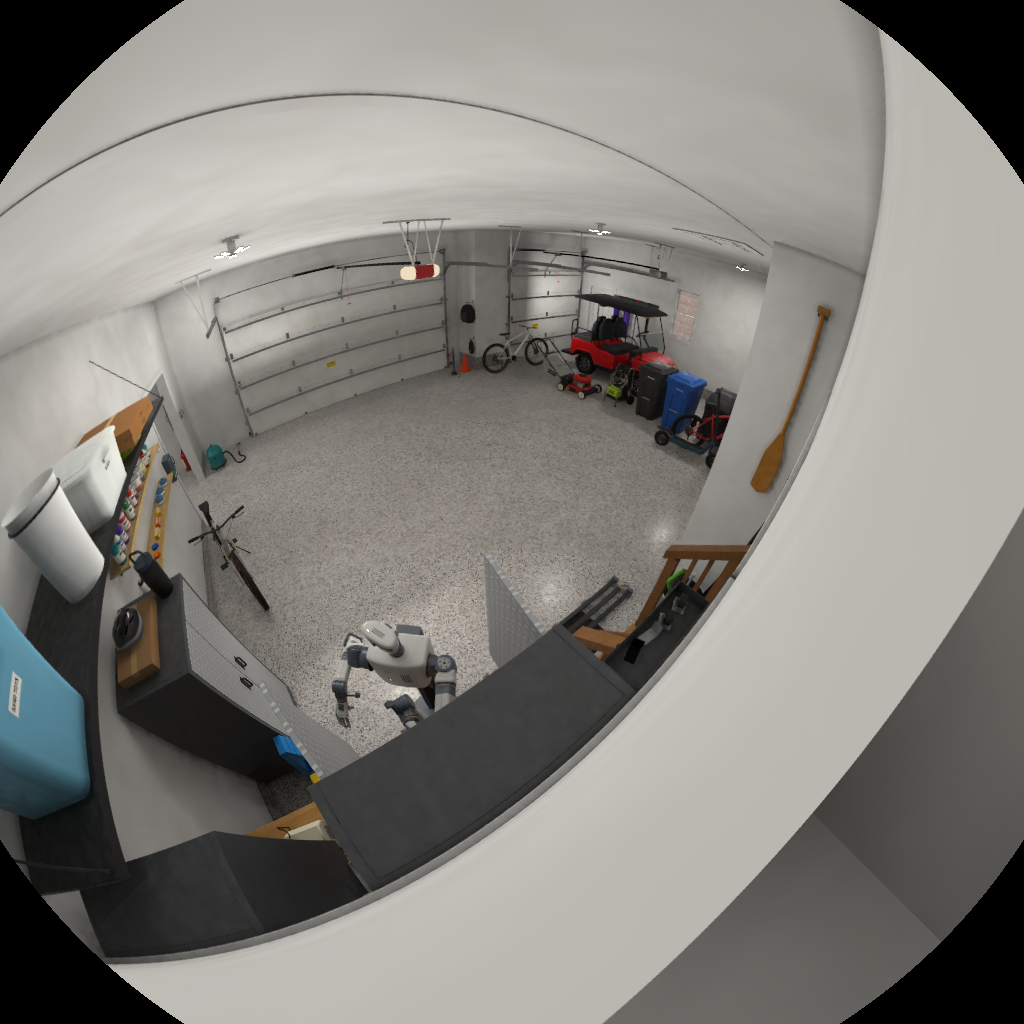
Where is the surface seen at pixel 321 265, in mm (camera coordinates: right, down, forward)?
(-3609, -4670, 5184)

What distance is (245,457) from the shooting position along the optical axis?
17.938 feet

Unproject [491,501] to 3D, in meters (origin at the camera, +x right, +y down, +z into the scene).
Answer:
(-0.263, -0.135, 4.699)

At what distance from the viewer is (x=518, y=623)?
1091mm

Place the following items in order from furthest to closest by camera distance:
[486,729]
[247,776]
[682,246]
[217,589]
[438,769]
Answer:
[682,246]
[217,589]
[247,776]
[486,729]
[438,769]

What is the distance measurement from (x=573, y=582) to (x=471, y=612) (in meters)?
1.107

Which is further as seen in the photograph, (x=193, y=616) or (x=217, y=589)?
(x=217, y=589)

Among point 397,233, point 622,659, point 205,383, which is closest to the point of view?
point 622,659

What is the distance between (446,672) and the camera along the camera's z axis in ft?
5.016

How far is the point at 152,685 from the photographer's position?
103.0 cm

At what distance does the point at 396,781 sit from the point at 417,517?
397.2cm

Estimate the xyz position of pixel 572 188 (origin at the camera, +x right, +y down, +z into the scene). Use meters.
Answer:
(0.303, -1.619, 1.312)

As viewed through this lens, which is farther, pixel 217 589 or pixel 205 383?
pixel 205 383

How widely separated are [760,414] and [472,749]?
2485 mm

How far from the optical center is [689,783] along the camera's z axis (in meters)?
0.026

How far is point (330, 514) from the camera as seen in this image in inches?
174.77

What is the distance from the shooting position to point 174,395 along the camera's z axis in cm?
418.4

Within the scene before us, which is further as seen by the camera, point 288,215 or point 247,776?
point 247,776

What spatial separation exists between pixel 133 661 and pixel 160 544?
1.573m

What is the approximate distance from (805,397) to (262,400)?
806.6 centimetres

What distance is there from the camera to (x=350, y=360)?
671.7 cm

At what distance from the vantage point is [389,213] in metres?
2.167

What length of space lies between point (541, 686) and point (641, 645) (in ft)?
1.143
